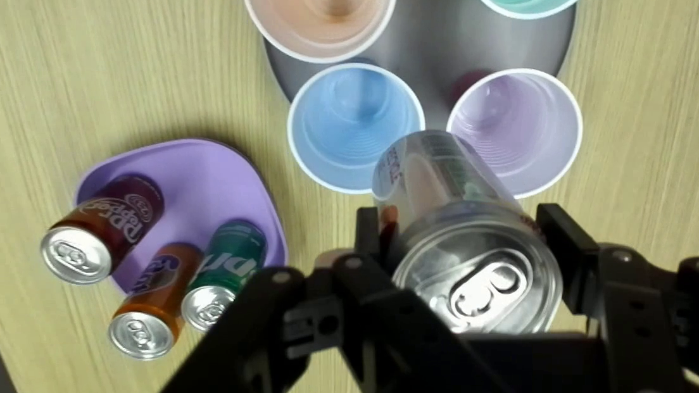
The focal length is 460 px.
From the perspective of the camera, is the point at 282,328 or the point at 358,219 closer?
the point at 282,328

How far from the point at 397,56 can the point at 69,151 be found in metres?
0.323

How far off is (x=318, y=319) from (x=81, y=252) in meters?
0.323

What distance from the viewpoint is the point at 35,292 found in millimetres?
529

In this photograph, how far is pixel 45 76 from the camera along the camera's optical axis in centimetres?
42.6

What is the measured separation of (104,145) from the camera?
17.84 inches

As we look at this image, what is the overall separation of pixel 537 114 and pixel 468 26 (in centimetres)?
10.1

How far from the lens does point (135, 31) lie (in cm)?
40.6

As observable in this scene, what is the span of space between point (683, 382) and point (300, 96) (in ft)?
0.878

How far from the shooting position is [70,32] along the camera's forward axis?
16.08 inches

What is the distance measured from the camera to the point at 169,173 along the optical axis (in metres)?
0.459

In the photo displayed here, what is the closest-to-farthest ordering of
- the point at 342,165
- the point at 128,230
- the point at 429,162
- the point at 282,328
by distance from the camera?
the point at 282,328
the point at 429,162
the point at 342,165
the point at 128,230

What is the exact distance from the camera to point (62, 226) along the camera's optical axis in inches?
14.43

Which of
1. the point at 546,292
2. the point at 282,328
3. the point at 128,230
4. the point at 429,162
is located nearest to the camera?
the point at 282,328

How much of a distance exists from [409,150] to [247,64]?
0.267 meters

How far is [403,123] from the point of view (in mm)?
379

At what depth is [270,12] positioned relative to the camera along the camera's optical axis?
0.286 metres

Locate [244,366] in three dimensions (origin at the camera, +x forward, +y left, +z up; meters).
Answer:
(0.090, 0.020, -0.032)

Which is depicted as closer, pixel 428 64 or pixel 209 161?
pixel 428 64

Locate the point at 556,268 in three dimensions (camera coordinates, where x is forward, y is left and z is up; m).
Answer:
(0.139, -0.063, -0.022)

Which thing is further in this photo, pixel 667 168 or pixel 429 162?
pixel 667 168

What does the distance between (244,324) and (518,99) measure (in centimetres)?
34.7

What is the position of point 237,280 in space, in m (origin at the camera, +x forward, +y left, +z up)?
(0.404, 0.095, -0.072)
